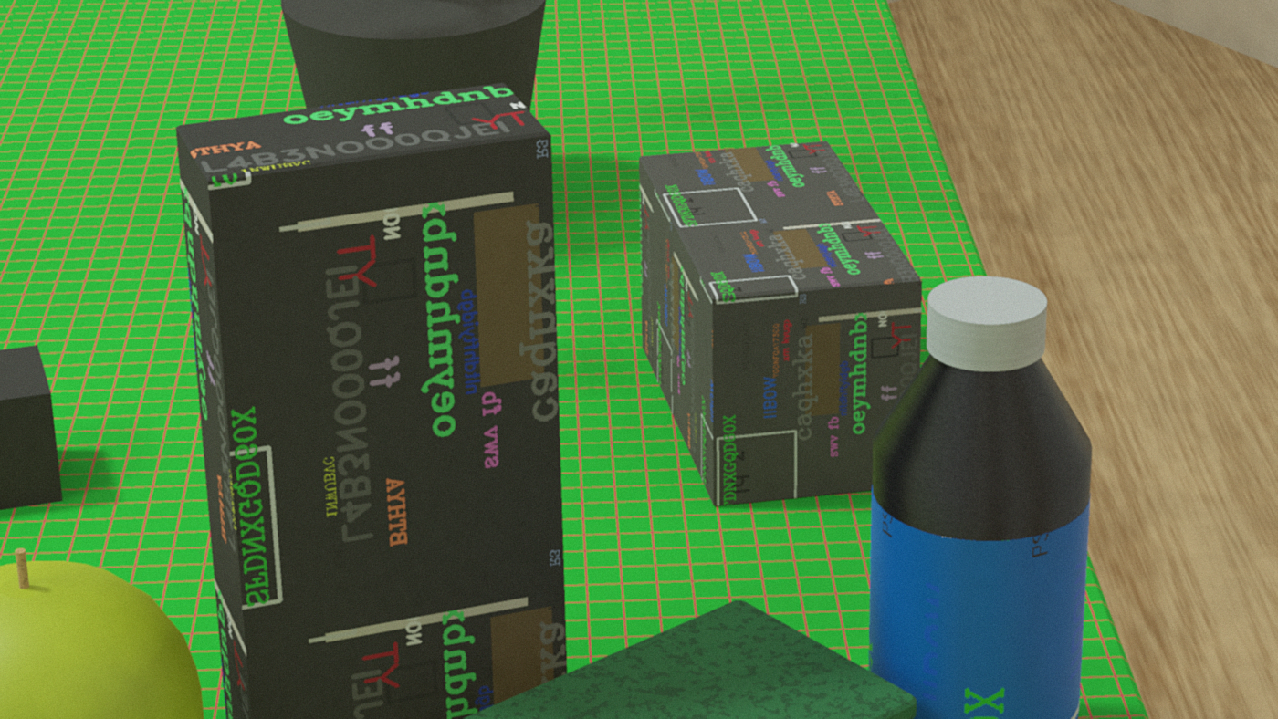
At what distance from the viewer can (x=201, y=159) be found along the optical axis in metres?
0.748

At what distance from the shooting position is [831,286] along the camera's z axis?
0.936m

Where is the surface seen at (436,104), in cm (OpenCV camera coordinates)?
(-5.2, -6.5, 78.0)

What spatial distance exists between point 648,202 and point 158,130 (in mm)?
322

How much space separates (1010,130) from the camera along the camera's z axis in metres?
3.859

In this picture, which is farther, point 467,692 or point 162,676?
point 467,692

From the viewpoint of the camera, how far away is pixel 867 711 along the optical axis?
781 millimetres

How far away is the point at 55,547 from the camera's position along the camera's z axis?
0.944 meters

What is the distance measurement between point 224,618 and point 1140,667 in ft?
6.348

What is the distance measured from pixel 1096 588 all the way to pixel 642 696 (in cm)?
18.2

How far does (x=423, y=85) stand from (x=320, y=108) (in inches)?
13.10

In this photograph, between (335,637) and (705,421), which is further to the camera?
(705,421)

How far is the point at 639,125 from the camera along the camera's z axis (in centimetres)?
127.0

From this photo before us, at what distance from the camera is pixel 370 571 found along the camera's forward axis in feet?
2.606

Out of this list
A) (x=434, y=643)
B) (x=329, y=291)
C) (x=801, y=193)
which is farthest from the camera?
(x=801, y=193)

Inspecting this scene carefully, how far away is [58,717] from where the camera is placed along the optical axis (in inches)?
29.17

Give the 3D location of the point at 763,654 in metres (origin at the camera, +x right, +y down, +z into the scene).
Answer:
(0.033, 0.078, 0.807)

